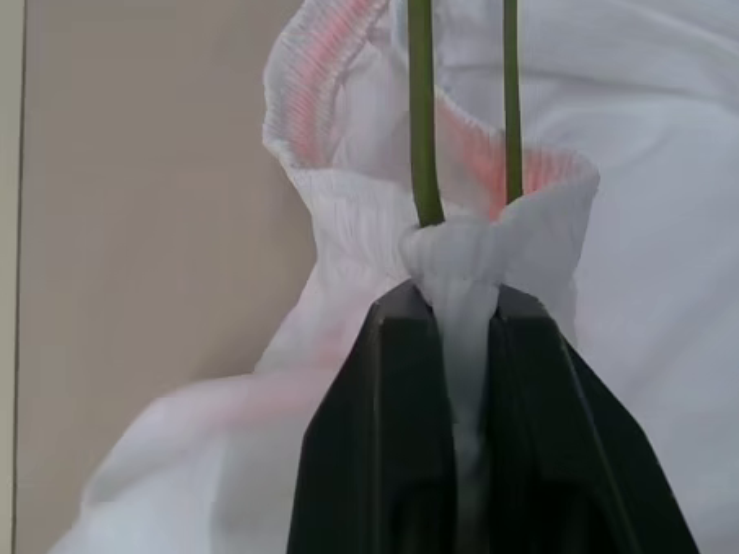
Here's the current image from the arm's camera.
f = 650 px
**From where this photo was taken, how far away is the point at (473, 274)?**
3.1 inches

**At what distance from the camera does the point at (610, 26) appear?**
9.2 inches

**Is the distance from the camera to the point at (49, 74) smaller than the distance from the camera to the point at (470, 416)?**
Nope

